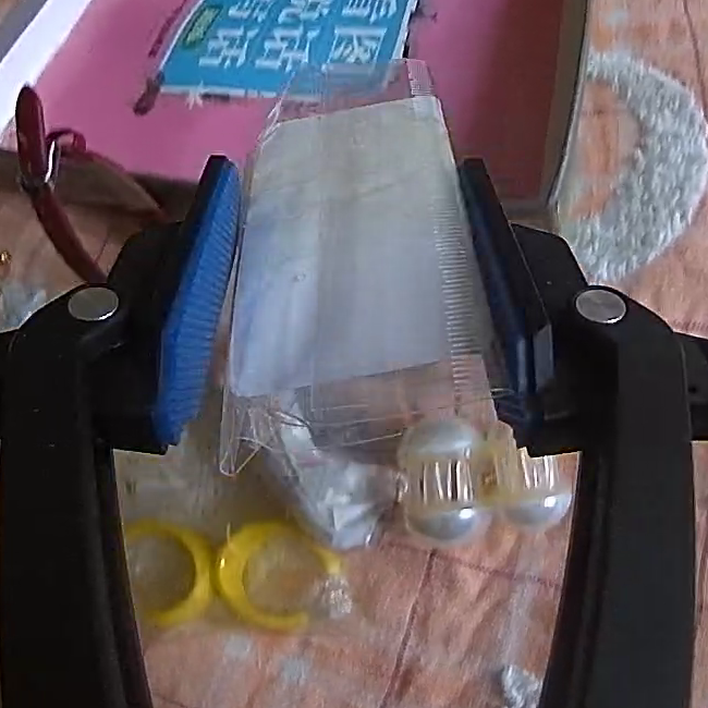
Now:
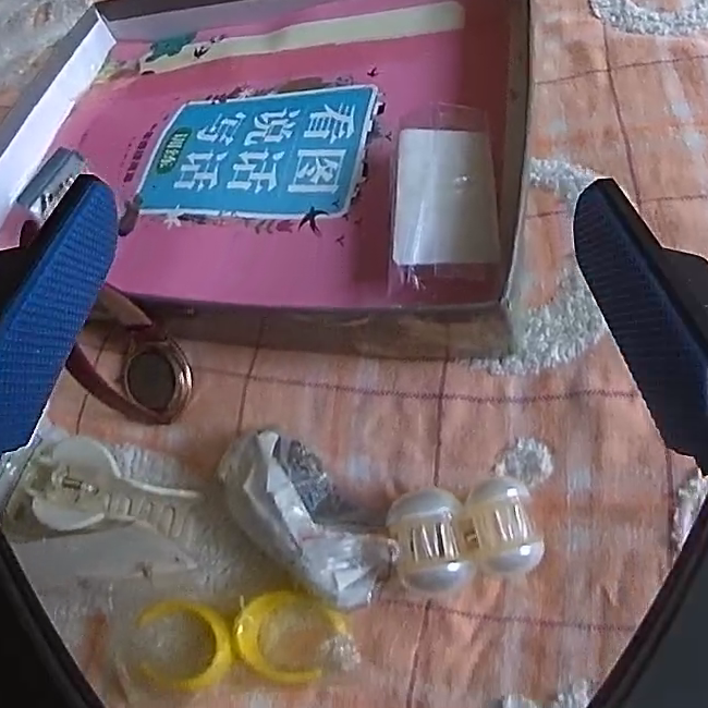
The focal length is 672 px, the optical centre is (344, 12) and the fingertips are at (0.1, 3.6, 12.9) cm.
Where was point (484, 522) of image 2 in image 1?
[507, 464]
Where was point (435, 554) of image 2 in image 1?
[446, 497]
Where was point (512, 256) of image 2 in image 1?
[563, 154]
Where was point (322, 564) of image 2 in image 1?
[320, 496]
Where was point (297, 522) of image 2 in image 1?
[297, 445]
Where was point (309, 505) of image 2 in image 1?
[313, 427]
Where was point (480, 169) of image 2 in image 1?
[533, 58]
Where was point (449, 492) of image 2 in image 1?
[470, 424]
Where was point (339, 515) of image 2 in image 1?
[345, 441]
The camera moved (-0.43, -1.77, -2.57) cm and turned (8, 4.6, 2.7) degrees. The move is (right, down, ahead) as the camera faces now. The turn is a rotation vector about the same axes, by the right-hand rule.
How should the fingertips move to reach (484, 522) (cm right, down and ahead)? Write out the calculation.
Match in image 1: (507, 464)
Lens distortion: too large to triangulate
Depth ≈ 14.3 cm
Right of the camera ≈ 3.9 cm
Down from the camera ≈ 14.1 cm
Offset = (right, down, depth) - fingertips = (3.9, 14.1, 14.3) - (0.1, 3.6, 12.9) = (3.8, 10.5, 1.4) cm
Between the fingers? no
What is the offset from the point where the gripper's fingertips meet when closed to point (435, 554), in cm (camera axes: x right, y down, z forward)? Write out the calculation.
Match in image 1: (446, 497)
Lens distortion: too large to triangulate
Depth ≈ 13.9 cm
Right of the camera ≈ 2.5 cm
Down from the camera ≈ 15.0 cm
Offset = (right, down, depth) - fingertips = (2.5, 15.0, 13.9) - (0.1, 3.6, 12.9) = (2.4, 11.4, 1.0) cm
Between the fingers? no
